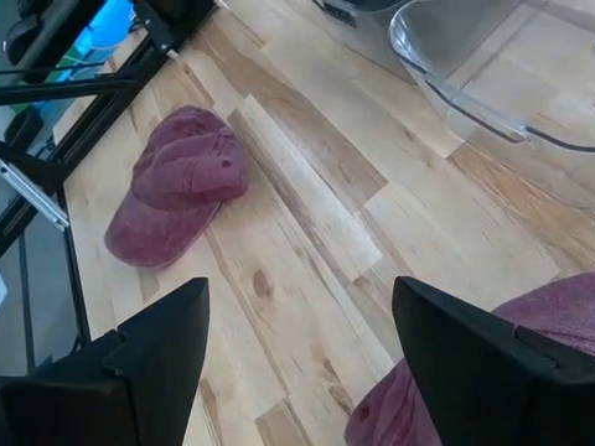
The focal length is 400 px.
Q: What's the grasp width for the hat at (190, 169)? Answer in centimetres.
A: 11.6
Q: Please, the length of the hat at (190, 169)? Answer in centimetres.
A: 20.3
